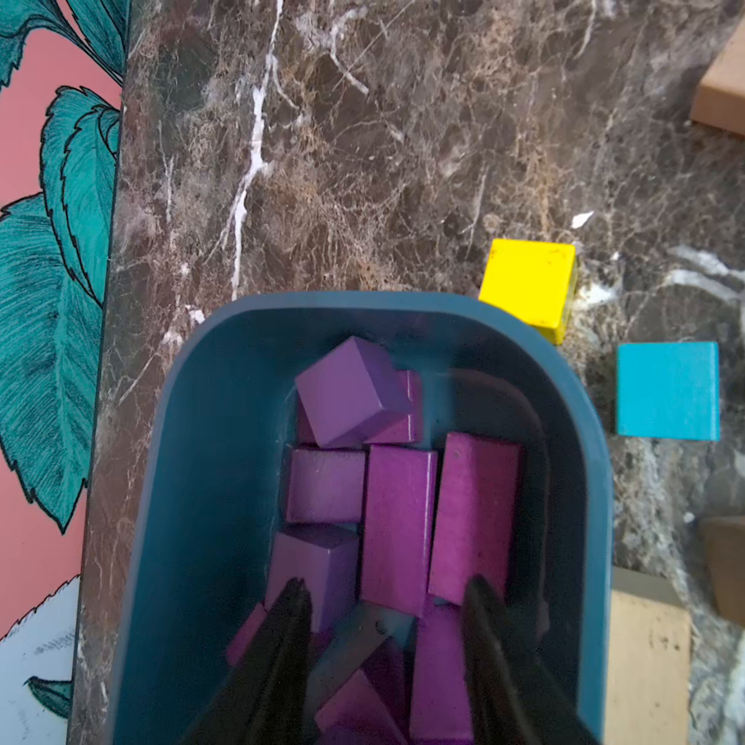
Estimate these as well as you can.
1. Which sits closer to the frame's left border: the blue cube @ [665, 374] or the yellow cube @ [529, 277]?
the yellow cube
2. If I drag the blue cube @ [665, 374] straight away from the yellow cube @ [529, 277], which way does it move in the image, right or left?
right
